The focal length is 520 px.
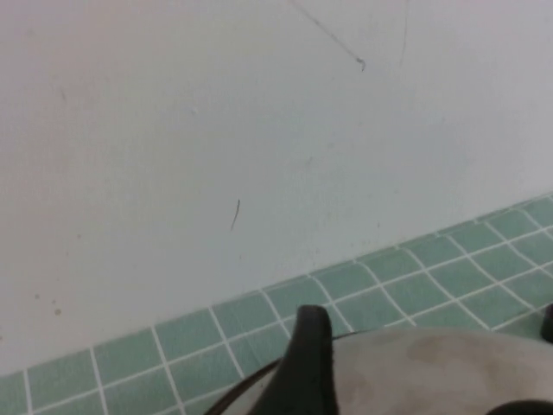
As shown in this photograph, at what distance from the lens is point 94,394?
401 millimetres

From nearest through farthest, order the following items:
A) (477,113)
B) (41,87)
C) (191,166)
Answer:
1. (41,87)
2. (191,166)
3. (477,113)

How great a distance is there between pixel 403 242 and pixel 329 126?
18.0 cm

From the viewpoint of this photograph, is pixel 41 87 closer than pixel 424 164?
Yes

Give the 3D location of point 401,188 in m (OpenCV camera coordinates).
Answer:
(0.125, -0.026, 0.510)

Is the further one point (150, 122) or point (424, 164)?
point (424, 164)

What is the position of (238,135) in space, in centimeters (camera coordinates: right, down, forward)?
(-2.7, -6.1, 40.0)

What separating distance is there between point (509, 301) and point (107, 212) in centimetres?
35.4

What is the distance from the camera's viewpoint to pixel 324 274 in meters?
0.514

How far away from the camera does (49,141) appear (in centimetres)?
33.9

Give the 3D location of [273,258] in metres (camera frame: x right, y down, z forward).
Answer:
(0.000, 0.040, 0.474)

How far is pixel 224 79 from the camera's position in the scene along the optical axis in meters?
0.375

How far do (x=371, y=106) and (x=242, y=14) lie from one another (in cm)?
14.2

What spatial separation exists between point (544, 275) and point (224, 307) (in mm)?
307

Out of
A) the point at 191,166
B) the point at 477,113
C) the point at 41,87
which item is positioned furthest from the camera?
the point at 477,113

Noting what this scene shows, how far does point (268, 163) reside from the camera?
1.390ft

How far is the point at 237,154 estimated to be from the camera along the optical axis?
40.6 cm

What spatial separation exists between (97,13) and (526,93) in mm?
414

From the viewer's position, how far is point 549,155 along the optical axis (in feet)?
1.931

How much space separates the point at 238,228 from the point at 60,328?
156mm

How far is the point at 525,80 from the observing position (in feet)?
1.694

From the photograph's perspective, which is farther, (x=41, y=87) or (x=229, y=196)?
(x=229, y=196)

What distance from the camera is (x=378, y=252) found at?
540mm
